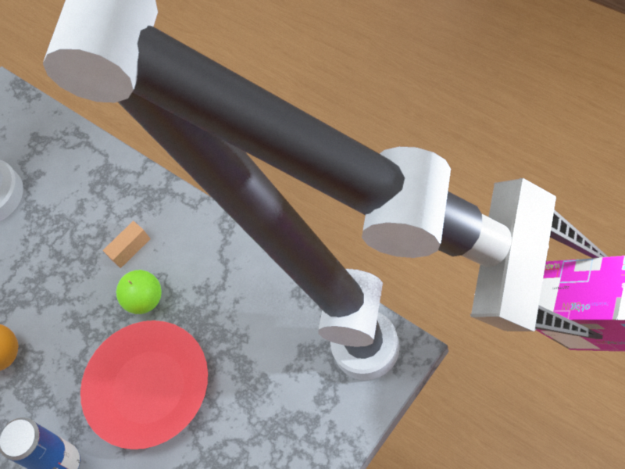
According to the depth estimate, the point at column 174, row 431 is 1.23 metres from the camera.
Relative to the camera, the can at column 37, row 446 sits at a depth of 1.14 metres.
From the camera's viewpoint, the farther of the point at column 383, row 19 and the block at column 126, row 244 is the point at column 383, row 19.
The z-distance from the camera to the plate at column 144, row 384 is 1.28 metres.
